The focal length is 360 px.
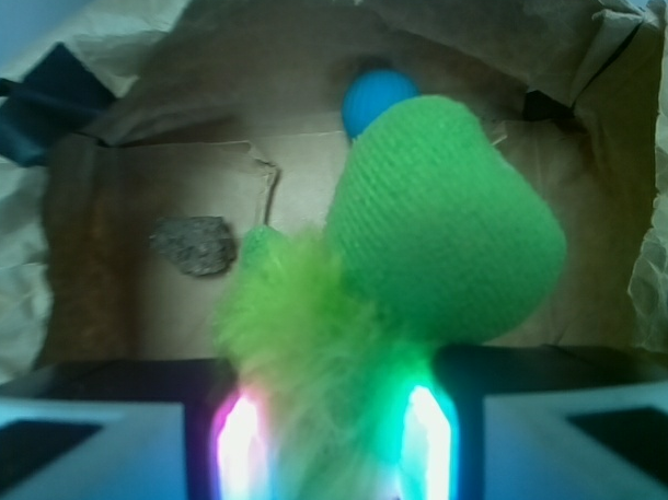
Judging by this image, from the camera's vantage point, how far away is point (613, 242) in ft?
0.59

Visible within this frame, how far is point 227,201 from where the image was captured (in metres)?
0.20

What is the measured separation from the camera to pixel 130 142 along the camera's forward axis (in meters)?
0.20

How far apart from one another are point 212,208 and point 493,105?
16.6 cm

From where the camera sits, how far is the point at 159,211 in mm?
201

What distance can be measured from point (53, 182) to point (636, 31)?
0.22m

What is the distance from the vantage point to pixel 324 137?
0.668 feet

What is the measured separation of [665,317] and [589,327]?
0.10 m

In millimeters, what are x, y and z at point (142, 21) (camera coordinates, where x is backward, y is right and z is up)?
(-107, -60, 73)

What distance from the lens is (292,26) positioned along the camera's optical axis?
0.16 m

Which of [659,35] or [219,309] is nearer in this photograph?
[659,35]

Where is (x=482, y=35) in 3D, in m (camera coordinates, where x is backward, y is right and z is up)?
(-0.141, 0.059, 0.085)

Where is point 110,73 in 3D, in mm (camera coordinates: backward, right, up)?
(-112, -74, 59)

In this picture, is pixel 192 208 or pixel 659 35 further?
pixel 192 208

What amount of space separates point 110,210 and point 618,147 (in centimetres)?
25.3

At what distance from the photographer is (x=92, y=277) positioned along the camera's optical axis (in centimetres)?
18.9

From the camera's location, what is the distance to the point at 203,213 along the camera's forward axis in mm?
201

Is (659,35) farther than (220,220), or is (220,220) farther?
(220,220)

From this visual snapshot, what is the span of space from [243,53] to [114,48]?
75 millimetres

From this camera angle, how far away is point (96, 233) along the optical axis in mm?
192

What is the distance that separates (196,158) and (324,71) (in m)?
0.09
